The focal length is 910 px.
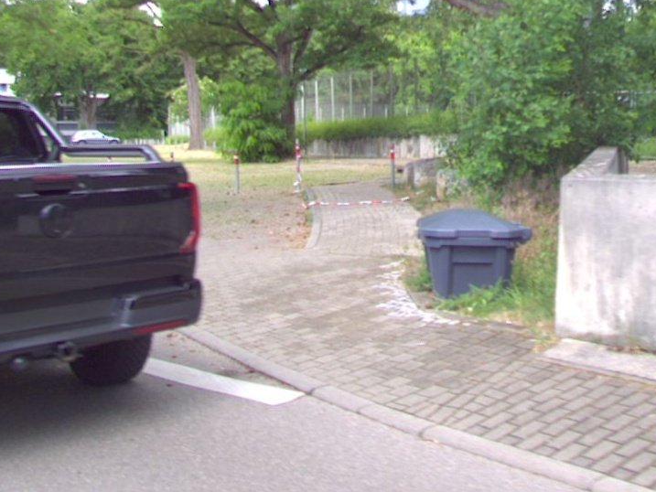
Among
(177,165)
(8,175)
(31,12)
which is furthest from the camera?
(31,12)

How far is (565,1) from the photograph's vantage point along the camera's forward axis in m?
9.72

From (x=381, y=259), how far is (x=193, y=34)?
30245 millimetres

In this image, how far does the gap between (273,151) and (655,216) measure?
1238 inches

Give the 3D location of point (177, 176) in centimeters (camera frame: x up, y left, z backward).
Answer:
(32, 70, -439)

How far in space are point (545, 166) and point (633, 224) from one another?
492 centimetres

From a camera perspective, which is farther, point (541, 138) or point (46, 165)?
point (541, 138)

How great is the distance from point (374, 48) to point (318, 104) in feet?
53.5

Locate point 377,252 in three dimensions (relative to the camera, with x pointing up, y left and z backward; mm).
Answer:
(-67, -515, -9347)

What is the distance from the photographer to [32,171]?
3797 mm

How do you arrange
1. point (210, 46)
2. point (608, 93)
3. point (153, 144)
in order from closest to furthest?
1. point (153, 144)
2. point (608, 93)
3. point (210, 46)

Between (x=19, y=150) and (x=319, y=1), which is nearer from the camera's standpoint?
(x=19, y=150)

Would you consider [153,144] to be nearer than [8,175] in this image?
No

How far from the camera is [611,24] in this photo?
1065 centimetres

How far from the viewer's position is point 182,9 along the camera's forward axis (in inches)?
1242

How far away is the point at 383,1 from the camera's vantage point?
101 feet

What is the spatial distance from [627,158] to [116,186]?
3.03 meters

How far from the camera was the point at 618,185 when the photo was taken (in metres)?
5.39

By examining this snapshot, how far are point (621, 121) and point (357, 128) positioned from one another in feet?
87.4

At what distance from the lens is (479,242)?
275 inches

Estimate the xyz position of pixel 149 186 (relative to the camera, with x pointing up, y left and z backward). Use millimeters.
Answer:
(263, 771, -4106)

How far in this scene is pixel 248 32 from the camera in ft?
116

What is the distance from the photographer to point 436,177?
14.5 meters
